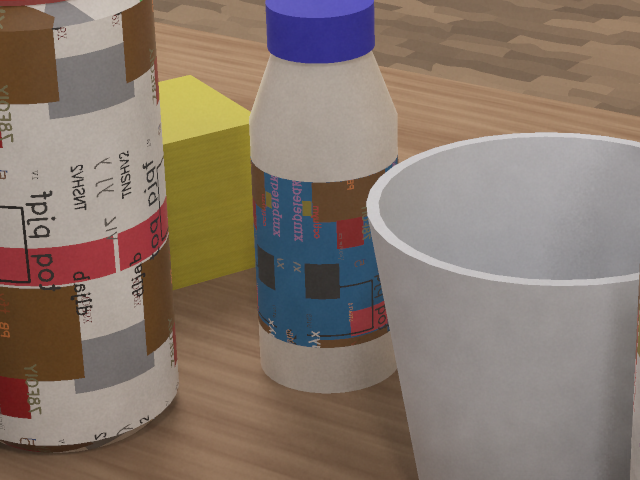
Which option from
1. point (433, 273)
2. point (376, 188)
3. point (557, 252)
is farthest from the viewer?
point (557, 252)

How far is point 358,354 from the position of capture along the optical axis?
56.0 cm

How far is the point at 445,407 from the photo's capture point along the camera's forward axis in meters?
0.46

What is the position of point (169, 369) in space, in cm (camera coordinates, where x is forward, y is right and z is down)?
(54.5, -4.2, 3.6)

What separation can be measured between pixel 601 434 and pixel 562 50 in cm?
307.2

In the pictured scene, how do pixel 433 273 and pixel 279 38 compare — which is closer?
pixel 433 273

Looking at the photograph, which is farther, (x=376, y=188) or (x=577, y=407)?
(x=376, y=188)

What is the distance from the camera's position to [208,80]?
0.80 metres

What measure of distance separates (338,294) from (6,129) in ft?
0.37

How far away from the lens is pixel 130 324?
1.719 feet

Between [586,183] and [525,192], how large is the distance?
0.64 inches

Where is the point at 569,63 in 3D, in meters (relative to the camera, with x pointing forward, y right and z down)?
(3.418, 0.439, -0.311)

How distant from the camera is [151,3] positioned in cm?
50.7

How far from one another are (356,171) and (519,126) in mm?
222

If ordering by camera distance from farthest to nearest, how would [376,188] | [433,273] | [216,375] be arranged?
[216,375]
[376,188]
[433,273]

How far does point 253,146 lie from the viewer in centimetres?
54.6

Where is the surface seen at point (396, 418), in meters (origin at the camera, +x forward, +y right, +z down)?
(0.549, 0.022, 0.051)

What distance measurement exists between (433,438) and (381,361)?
9.3 centimetres

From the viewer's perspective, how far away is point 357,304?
553 mm

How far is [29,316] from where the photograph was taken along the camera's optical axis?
51.3 centimetres

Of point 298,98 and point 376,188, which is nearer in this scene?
point 376,188

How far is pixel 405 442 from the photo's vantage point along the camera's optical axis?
53.7cm

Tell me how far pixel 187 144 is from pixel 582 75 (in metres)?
2.81
